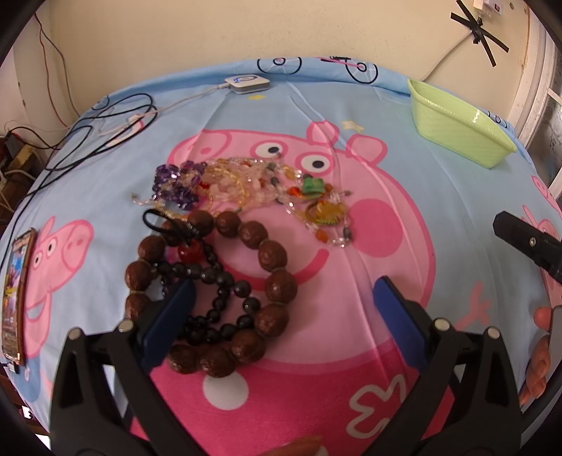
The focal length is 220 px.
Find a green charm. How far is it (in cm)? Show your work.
Position in the image: (313, 184)
Edge pixels: (302, 185), (324, 185)
Size in pixels = 324 - 302 = 22 px
Physical size ~ 1.5 cm
Depth = focal length * physical size / size in pixels = 220 * 1.5 / 22 = 15.0 cm
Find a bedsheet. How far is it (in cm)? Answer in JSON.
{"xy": [424, 206], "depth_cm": 14.8}
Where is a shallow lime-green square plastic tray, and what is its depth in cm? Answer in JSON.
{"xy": [443, 119], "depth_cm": 18.1}
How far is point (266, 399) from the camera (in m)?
0.077
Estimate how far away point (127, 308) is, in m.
0.086
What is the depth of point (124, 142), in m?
0.222
